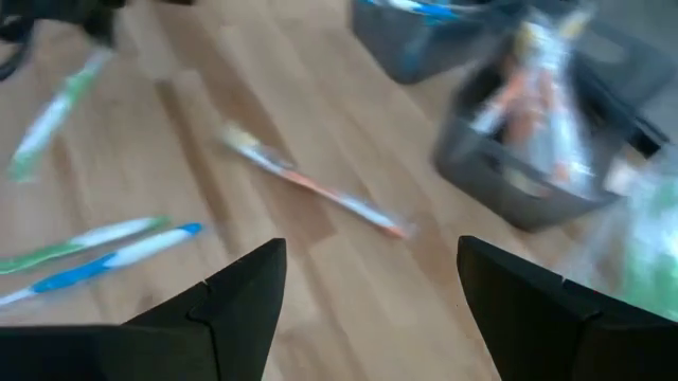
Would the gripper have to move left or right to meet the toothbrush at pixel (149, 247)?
That's left.
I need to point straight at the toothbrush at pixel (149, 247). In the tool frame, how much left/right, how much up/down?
It's 16.8 cm to the left and 8.3 cm down in the gripper's frame.
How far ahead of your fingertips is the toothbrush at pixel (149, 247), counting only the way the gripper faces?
About 14.5 cm, forward only.
